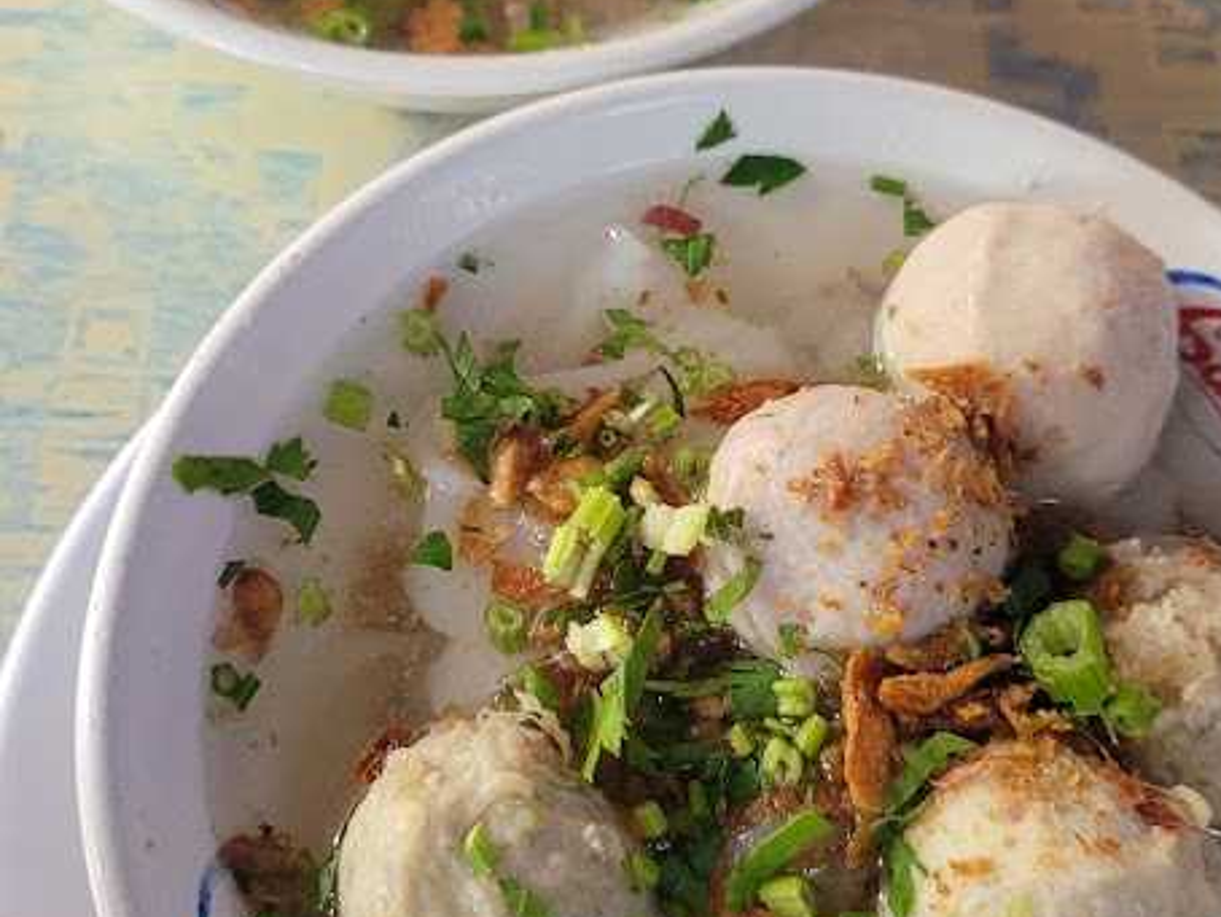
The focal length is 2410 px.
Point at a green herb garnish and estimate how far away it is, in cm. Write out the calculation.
Location: (259, 482)
Edges: (173, 461), (318, 506)
Span in pixels = sqrt((318 - 173)^2 + (506 - 461)^2) = 152 px
Real span ≈ 2.1 cm
Depth = focal length * real span / span in pixels = 2410 * 2.1 / 152 = 33.3 cm
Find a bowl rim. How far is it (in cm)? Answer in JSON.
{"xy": [100, 789], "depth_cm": 30.1}
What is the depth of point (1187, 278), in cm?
35.6
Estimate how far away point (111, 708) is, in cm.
30.6
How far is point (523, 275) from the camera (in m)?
0.370
